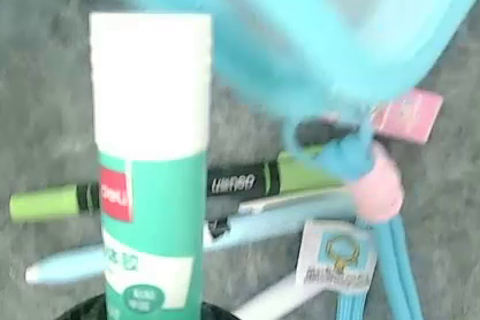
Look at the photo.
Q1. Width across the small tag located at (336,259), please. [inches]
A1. 1.3 inches

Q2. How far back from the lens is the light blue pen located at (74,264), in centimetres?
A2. 21.0 centimetres

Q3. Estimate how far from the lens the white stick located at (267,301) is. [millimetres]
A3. 218 millimetres

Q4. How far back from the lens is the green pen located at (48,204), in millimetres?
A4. 199 millimetres

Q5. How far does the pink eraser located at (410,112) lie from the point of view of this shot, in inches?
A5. 7.4 inches

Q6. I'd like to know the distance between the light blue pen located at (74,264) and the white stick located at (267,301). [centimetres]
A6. 8.1 centimetres

